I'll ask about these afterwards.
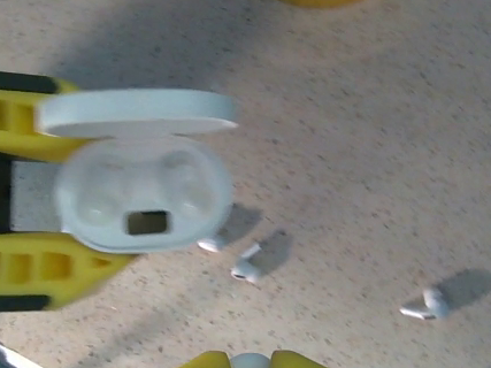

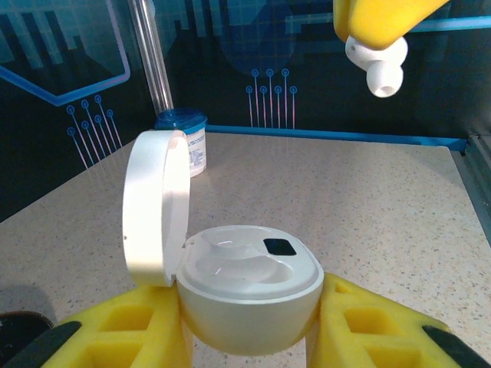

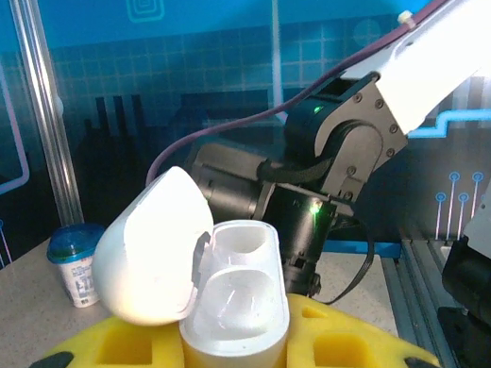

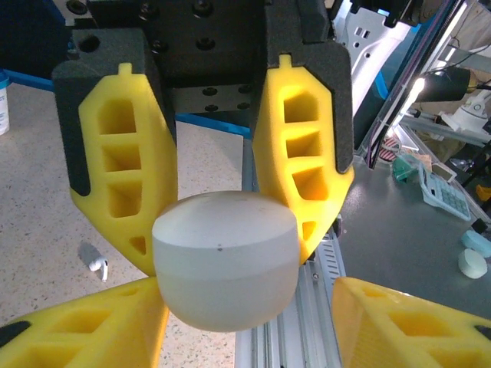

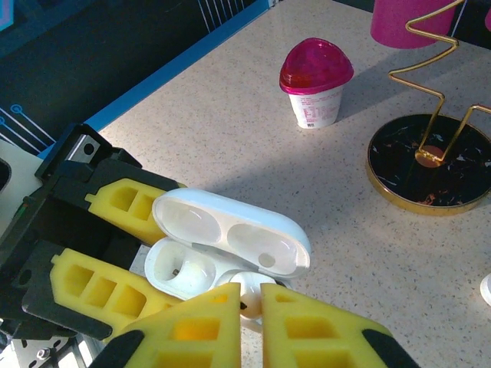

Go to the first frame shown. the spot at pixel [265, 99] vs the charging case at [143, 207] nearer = The charging case at [143, 207]
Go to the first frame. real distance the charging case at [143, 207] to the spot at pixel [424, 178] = 25 cm
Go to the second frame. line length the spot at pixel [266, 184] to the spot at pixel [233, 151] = 16 cm
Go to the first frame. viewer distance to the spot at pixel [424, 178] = 34 cm
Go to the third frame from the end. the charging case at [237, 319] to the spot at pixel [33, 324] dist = 59 cm
